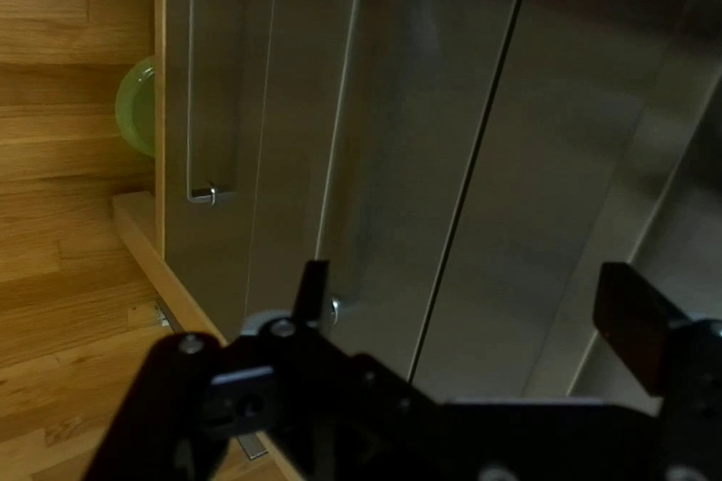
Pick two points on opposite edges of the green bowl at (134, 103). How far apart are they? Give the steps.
Actual size ~ 12.9 cm
Opposite edges: (134, 148), (135, 65)
Size in the image = sqrt((135 - 134)**2 + (148 - 65)**2) = 83 px
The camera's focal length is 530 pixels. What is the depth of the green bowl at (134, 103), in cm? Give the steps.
Distance = focal length * actual size / size in the image = 530 * 12.9 / 83 = 82.4 cm
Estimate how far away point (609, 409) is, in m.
0.095
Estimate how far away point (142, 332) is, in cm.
104.3
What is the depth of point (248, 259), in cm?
51.9
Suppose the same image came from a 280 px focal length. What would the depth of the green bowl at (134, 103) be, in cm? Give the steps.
Distance = focal length * actual size / size in the image = 280 * 12.9 / 83 = 43.5 cm
